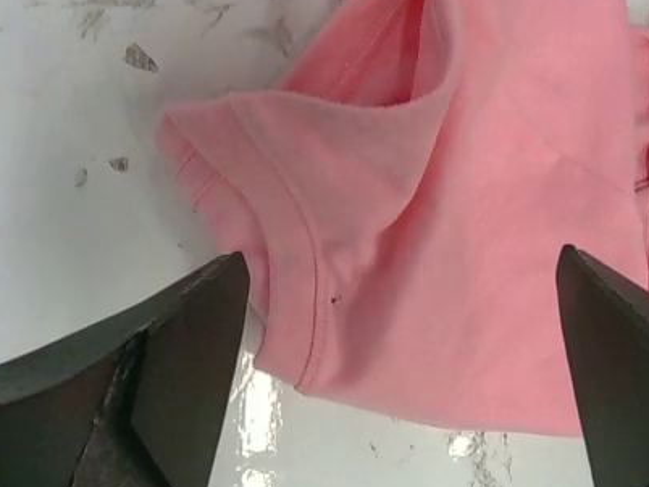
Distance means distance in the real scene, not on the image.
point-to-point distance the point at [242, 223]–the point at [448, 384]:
4 inches
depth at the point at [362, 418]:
10 inches
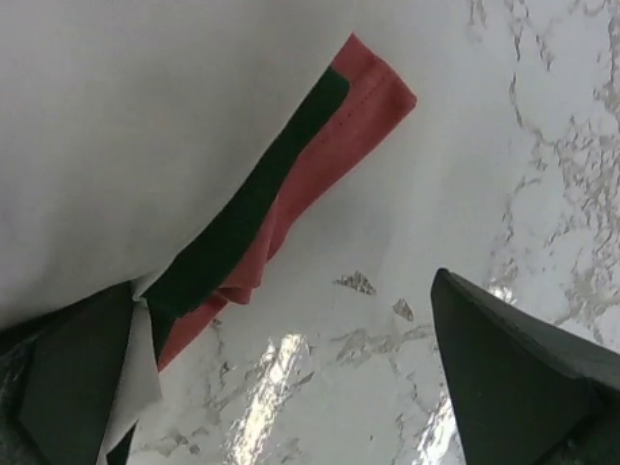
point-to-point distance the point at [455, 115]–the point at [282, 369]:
4 inches
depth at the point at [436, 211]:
7 inches
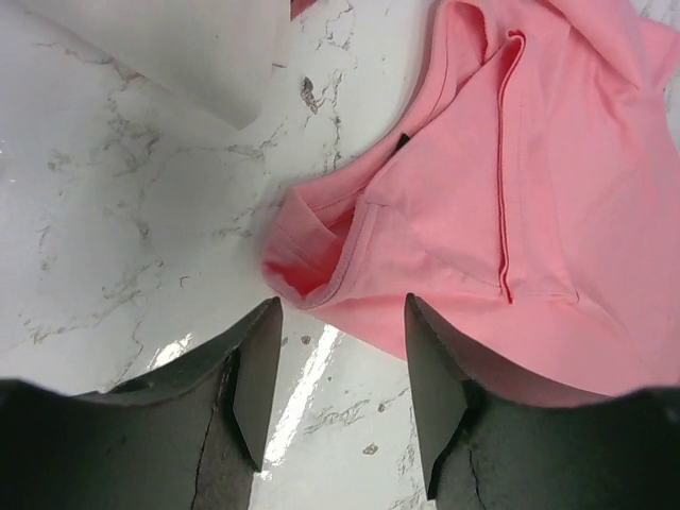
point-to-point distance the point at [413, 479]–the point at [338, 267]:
6 inches
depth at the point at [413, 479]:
10 inches
